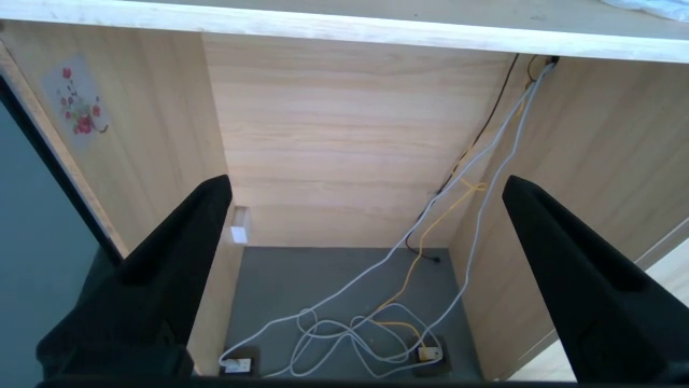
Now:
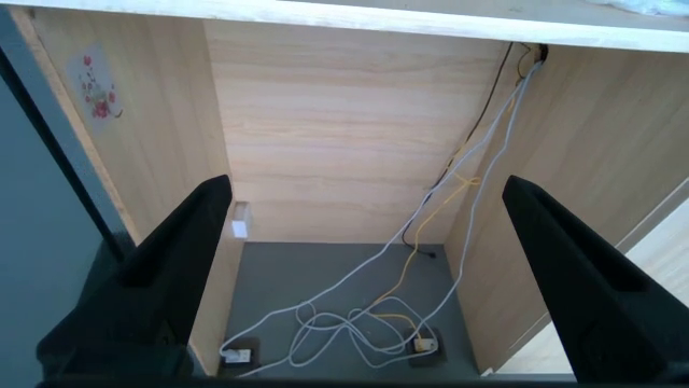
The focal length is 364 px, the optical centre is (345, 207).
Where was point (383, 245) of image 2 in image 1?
[387, 250]
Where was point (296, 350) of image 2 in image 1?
[297, 360]
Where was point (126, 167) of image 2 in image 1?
[114, 184]
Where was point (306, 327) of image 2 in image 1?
[307, 335]
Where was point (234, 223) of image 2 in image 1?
[233, 229]
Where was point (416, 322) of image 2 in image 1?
[420, 330]
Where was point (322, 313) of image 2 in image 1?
[324, 320]
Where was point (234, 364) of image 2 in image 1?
[233, 374]
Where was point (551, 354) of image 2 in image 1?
[560, 367]
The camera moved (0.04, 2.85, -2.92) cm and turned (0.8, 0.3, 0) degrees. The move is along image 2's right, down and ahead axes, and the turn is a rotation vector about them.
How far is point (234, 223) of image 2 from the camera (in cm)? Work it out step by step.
In image 1: (233, 229)
Lens distortion: small
With the camera's turn undone = (233, 229) rotated by (-0.8, -0.3, 0) degrees = (231, 234)
Parallax in y = 234 - 223 = 11 px
Pixels from centre = 234 - 207 = 27 px
Depth = (focal length * move down - pixels from centre * move ahead) / parallax = (364 * 2.85 - 27 * (-2.92)) / 11 = (1037.4 - (-78.84)) / 11 = 1116.24 / 11 = 101.5 cm
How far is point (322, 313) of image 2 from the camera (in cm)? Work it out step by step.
In image 1: (324, 320)
Lens distortion: small
With the camera's turn undone = (324, 320) rotated by (-0.8, -0.3, 0) degrees = (322, 326)
Parallax in y = 326 - 313 = 13 px
Pixels from centre = 326 - 207 = 119 px
Depth = (focal length * move down - pixels from centre * move ahead) / parallax = (364 * 2.85 - 119 * (-2.92)) / 13 = (1037.4 - (-347.48)) / 13 = 1384.88 / 13 = 106.5 cm
